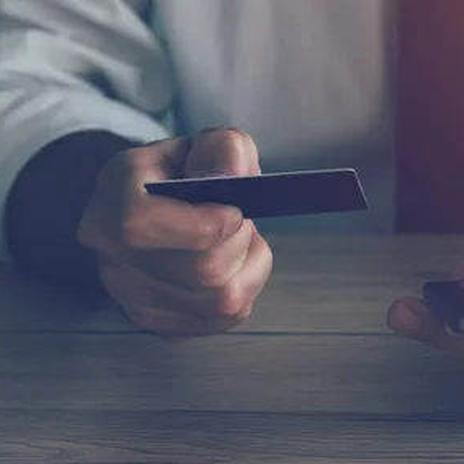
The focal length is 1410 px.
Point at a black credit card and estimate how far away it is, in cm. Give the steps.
Location: (273, 192)
Opposite edges: (145, 189), (364, 194)
Span in the image = sqrt((364 - 145)**2 + (194 - 189)**2) = 219 px
True span ~ 8.3 cm
Depth = focal length * true span / span in the image = 1410 * 8.3 / 219 = 53.4 cm
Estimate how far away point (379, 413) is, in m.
0.571
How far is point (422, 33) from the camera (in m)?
0.750
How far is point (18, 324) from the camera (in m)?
0.657
